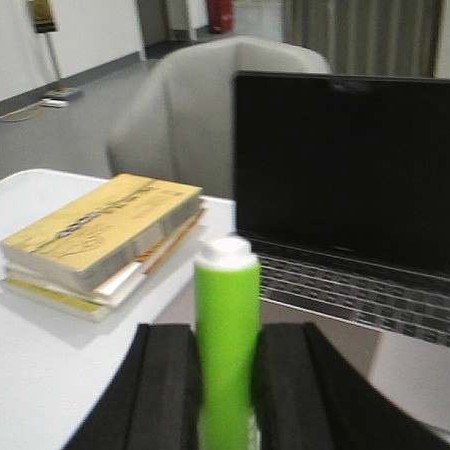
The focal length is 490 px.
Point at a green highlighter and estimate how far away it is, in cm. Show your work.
Pixel: (227, 268)
Endpoints: (200, 358), (253, 358)
Size in pixels = 253 - 200 = 53 px
Physical size: about 1.1 cm
Depth = focal length * physical size / size in pixels = 490 * 1.1 / 53 = 10.2 cm
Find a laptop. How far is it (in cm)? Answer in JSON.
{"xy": [367, 179], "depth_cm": 55.7}
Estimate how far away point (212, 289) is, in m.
0.101
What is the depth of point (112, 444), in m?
0.075
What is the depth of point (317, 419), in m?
0.085
